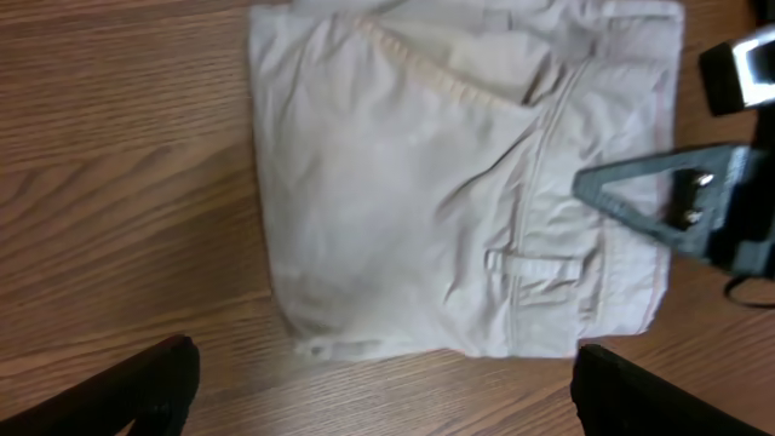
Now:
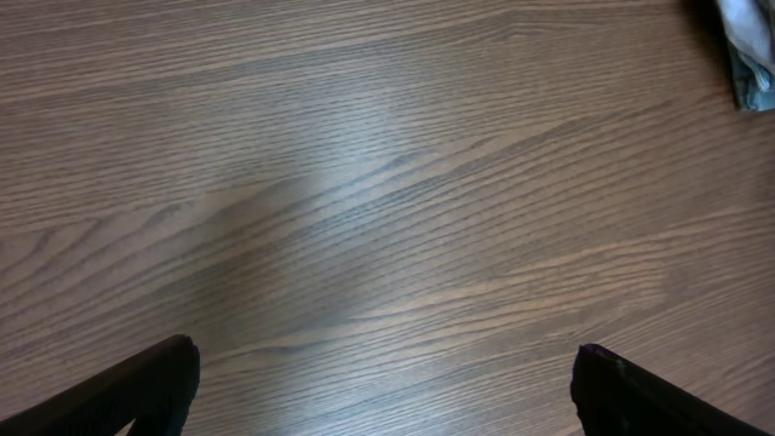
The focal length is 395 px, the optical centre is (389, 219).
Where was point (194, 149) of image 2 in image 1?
[184, 87]
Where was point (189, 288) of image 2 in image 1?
[183, 235]
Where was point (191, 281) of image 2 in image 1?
[186, 228]
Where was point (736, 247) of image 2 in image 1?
hidden
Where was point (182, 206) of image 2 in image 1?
[173, 148]
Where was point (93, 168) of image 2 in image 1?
[76, 106]
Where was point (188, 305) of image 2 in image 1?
[183, 252]
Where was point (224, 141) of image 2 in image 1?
[216, 78]
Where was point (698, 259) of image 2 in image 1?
hidden
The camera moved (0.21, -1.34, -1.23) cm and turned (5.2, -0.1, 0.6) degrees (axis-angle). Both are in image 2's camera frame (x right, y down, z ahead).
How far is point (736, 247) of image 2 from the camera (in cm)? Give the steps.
Same point in image 1: hidden, so can't triangulate
Depth ~ 40.2 cm
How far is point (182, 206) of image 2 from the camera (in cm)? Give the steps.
Same point in image 1: (173, 148)
Lens distortion: small
Without the rotation = (173, 148) rotated by (-5.2, 0.1, -0.6) degrees = (176, 187)
Parallax in y = 187 - 206 = -19 px
Pixels from centre = 187 - 219 = -32 px
Depth = (focal length * move down - pixels from centre * move ahead) / parallax = (395 * (-1.34) - (-32) * (-1.23)) / (-19) = (-529.3 - 39.36) / (-19) = -568.66 / (-19) = 29.9 cm
